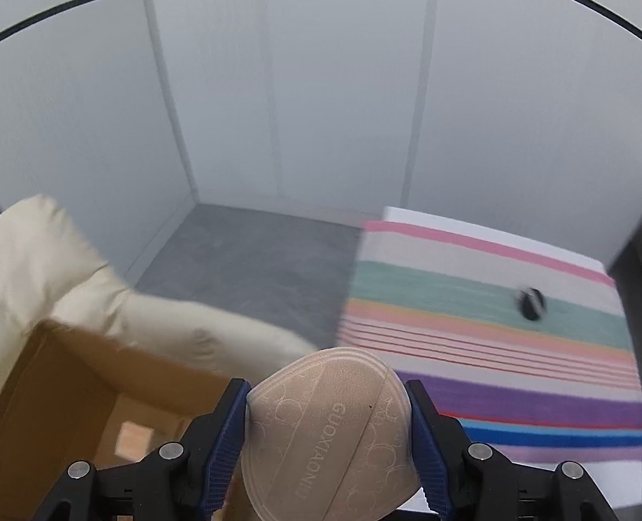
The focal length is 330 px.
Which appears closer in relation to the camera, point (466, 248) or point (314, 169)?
point (466, 248)

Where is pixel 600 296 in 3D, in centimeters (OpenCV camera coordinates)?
(58.2, 5.1, 51.0)

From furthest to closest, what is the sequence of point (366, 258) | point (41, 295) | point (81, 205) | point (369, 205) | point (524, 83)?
point (369, 205), point (81, 205), point (524, 83), point (366, 258), point (41, 295)

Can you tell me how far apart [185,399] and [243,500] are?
0.153 m

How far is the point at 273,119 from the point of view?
104.4cm

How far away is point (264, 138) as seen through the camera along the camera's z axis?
1.110 meters

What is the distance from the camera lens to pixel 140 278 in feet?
3.747

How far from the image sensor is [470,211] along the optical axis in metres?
1.068

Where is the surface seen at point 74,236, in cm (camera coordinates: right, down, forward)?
(-36.9, -5.0, 40.0)

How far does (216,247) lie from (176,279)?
0.201 meters

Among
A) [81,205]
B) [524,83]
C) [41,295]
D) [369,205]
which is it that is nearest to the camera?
[41,295]

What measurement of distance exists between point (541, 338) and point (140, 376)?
1.916 feet

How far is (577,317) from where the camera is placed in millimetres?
476

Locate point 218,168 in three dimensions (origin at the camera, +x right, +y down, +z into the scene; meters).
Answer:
(-0.408, -0.378, 1.262)

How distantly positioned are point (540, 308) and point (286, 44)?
93.6cm

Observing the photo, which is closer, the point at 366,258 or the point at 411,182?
the point at 366,258

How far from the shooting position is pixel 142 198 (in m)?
1.085

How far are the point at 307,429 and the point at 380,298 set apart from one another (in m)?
0.423

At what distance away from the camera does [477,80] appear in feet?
2.466

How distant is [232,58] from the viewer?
905 millimetres

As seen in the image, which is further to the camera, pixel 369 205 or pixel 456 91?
pixel 369 205

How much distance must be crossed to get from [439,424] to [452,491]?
2.5 cm

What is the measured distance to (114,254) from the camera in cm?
99.0
